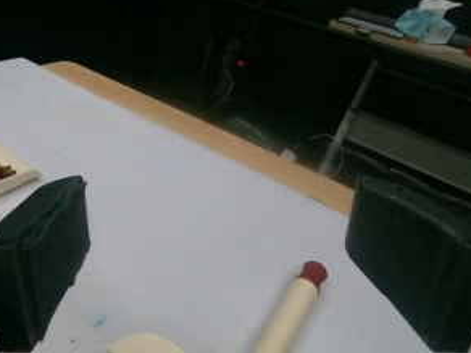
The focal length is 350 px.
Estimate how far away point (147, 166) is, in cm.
41.6
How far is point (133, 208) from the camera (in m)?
0.354
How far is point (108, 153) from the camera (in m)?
0.425
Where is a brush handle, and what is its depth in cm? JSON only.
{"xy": [310, 279], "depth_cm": 28.5}
